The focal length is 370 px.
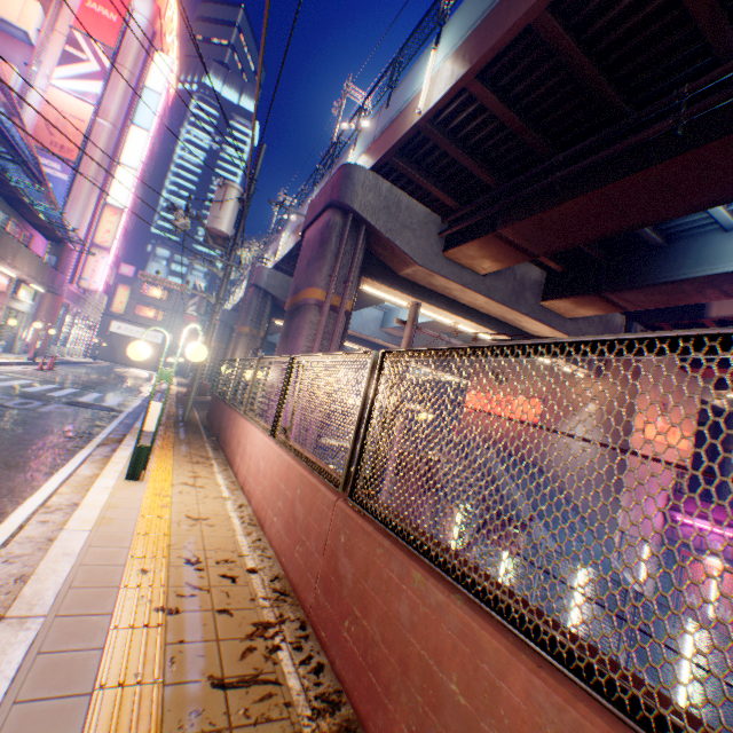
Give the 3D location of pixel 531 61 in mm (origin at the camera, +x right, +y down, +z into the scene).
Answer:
(3434, -6334, 7605)

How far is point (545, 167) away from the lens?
948 cm

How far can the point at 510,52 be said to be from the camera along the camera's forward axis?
7641mm

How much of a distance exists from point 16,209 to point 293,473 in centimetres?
2343

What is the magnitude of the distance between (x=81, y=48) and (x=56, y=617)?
126 feet

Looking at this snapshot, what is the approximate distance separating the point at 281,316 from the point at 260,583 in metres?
23.9

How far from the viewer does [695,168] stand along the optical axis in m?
7.22

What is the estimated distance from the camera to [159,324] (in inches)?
2014

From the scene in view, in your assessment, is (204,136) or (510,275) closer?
(510,275)

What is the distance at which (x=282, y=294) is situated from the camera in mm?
24688

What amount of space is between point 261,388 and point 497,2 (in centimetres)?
926

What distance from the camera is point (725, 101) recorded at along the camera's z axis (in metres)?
6.30

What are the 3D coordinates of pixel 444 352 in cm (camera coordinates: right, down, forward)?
(49, -9, 227)

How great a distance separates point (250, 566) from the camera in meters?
3.65

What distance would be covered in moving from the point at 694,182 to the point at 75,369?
102 ft

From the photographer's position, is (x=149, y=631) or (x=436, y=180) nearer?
(x=149, y=631)

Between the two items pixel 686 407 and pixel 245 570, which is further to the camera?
pixel 686 407

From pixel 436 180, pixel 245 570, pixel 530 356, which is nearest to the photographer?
pixel 530 356

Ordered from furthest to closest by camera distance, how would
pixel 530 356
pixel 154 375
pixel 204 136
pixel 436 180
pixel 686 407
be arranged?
1. pixel 204 136
2. pixel 154 375
3. pixel 686 407
4. pixel 436 180
5. pixel 530 356

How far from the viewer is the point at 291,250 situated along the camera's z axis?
67.3 feet

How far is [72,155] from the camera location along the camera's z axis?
25.8 m

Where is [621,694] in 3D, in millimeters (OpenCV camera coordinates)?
(760, 979, 1094)

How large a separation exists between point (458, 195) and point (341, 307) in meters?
5.59
